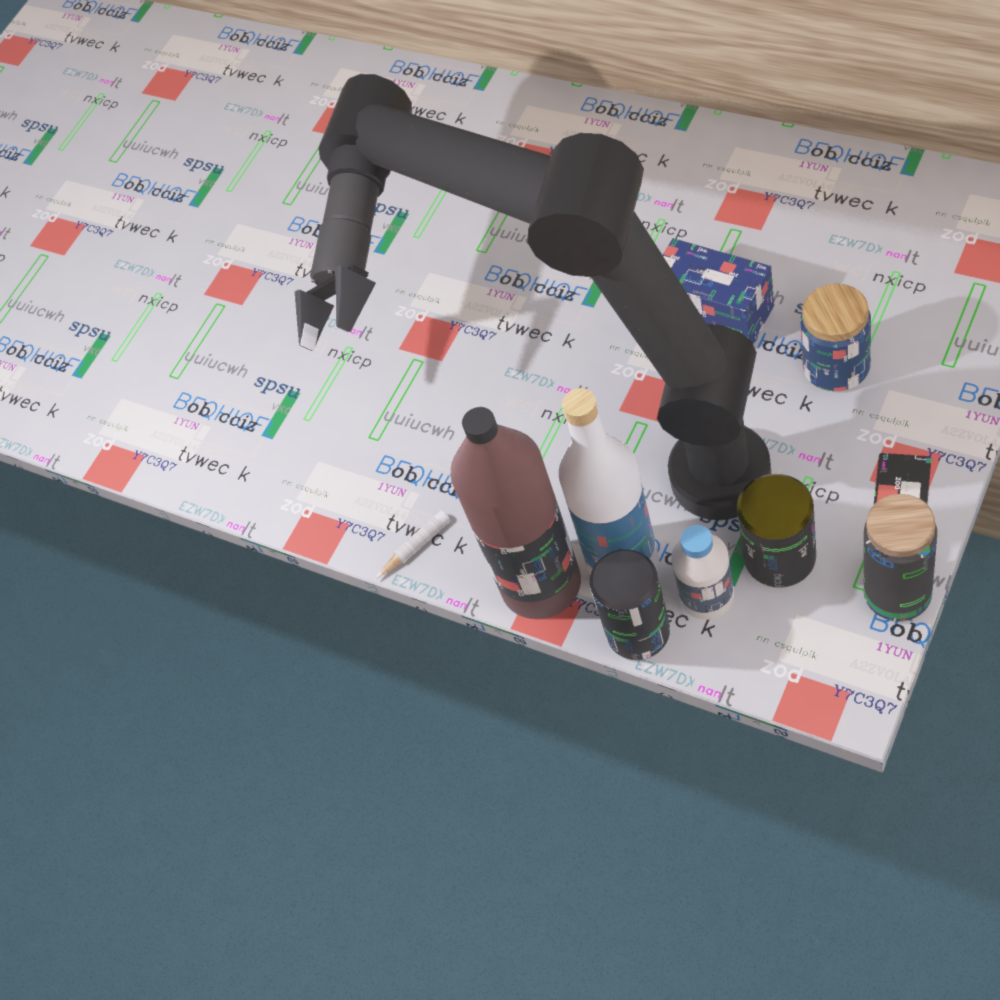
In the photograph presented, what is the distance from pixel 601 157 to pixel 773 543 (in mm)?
425

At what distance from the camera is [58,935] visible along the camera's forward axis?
244.5 centimetres

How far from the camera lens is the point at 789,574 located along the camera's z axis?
4.978 feet

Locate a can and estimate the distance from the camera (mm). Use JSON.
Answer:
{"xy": [777, 530], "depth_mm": 1454}

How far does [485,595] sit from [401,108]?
0.543 metres

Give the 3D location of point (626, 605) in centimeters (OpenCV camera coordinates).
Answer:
(12.0, 10.0, 143.4)

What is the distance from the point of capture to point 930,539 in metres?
1.382

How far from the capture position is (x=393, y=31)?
205.1cm

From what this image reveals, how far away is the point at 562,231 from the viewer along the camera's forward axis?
4.117 feet

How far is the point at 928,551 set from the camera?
1.391 metres

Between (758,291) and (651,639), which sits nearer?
(651,639)

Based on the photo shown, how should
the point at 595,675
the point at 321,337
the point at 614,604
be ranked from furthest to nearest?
the point at 595,675 → the point at 321,337 → the point at 614,604

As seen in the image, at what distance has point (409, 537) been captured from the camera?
5.468 ft

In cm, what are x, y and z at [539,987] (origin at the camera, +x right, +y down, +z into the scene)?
(5.9, 72.6, 224.7)

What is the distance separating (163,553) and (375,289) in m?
1.100

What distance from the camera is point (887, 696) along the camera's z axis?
1.462m

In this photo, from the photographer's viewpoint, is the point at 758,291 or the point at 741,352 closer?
the point at 741,352

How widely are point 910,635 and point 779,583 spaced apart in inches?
5.42
